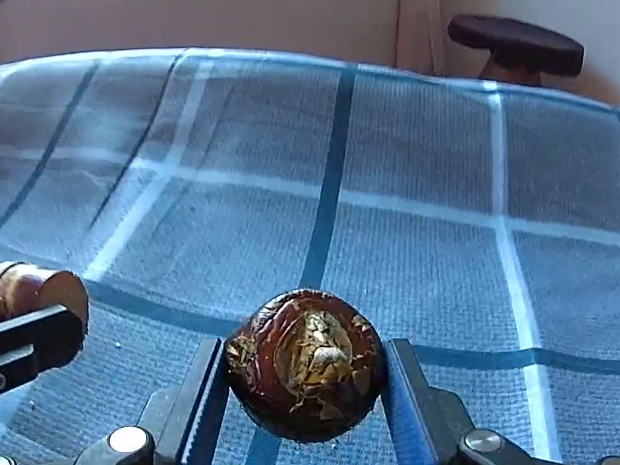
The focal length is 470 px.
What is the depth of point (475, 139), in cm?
28.0
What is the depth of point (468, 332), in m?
0.194
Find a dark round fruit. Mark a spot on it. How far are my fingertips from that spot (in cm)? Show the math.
Where the fingertips would meet: at (304, 358), depth ≈ 12.9 cm
Dark round fruit: at (305, 363), depth ≈ 10.3 cm
Forward = object depth - fingertip depth = 10.3 - 12.9 = -2.6 cm
Right of the fingertips ≈ 0.0 cm
Down from the fingertips ≈ -0.6 cm
Distance = sqrt(forward^2 + right^2 + down^2) = sqrt((-2.6)^2 + 0.0^2 + (-0.6)^2) = 2.7 cm
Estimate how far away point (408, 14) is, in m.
2.075
